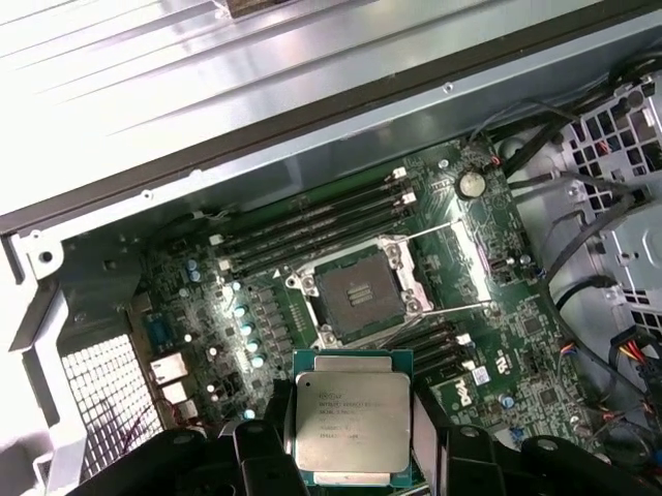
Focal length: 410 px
- distance the spot at pixel (174, 235) to the spot at pixel (153, 140) (m): 0.097
- the spot at pixel (141, 389) depth from viewpoint (m): 0.273
- depth to the spot at pixel (153, 140) (m): 0.346
- which farther the spot at pixel (514, 155) vs the spot at pixel (619, 219): spot at pixel (514, 155)
- the spot at pixel (151, 219) vs the spot at pixel (174, 235) farther: spot at pixel (174, 235)
